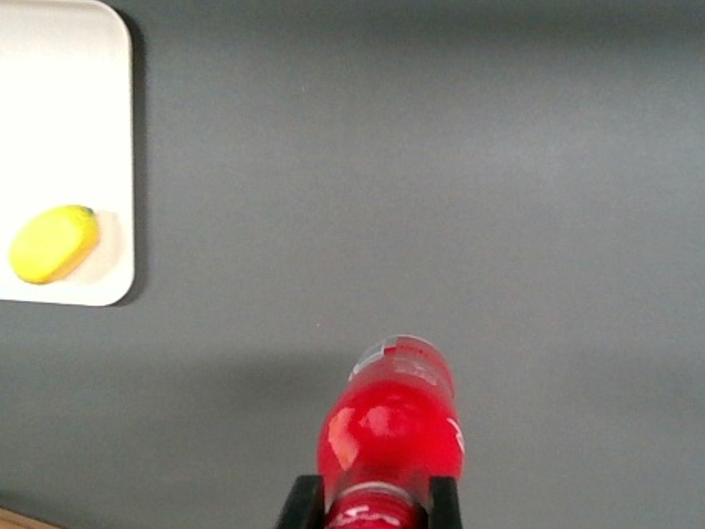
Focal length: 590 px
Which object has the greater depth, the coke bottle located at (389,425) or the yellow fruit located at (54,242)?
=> yellow fruit
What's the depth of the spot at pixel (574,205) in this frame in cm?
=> 51.6
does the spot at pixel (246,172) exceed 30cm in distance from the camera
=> yes
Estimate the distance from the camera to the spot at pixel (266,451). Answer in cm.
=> 56.8
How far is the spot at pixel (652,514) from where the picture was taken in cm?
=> 53.5
